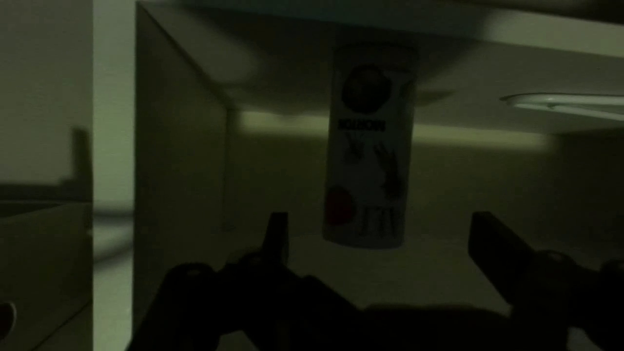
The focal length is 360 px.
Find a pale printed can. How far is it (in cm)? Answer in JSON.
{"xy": [368, 166], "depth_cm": 15.9}
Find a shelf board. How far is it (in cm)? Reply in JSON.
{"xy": [551, 37], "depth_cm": 14.2}
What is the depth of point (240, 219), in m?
0.505
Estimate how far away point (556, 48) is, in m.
0.144
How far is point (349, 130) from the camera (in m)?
0.160
